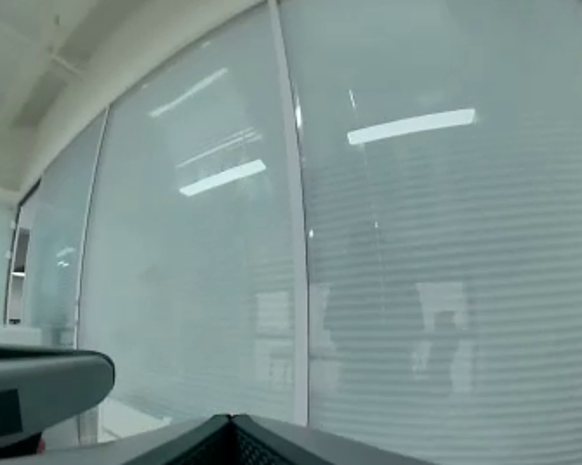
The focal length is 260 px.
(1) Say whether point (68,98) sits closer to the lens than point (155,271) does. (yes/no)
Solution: No
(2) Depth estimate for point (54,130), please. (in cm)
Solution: 167.6 cm
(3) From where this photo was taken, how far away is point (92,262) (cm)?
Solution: 91.3 cm
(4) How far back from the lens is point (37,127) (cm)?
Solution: 213.5 cm
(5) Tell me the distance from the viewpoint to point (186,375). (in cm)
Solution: 60.2 cm
